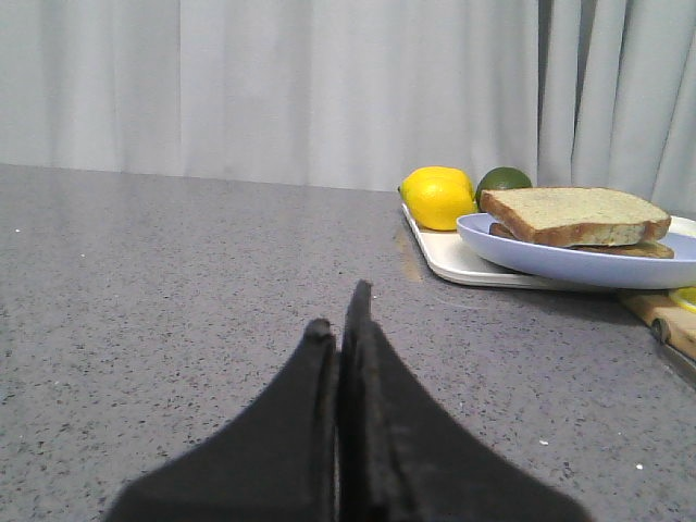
Question: The point at (572, 239) and the point at (126, 75): which of them is farther from the lens?
Answer: The point at (126, 75).

Question: What's the distance to the point at (252, 82) from the camera position, in inches? No need to be exact. Don't use digits.
Answer: Twenty-nine inches.

Question: At what distance from the camera does the point at (114, 370) appear, in inches? No need to be exact. Don't use digits.
Answer: Twelve inches.

Question: How far away does the point at (111, 284) sit from the point where this was shot, in inches? No need to be exact. Don't use digits.
Answer: Sixteen inches.

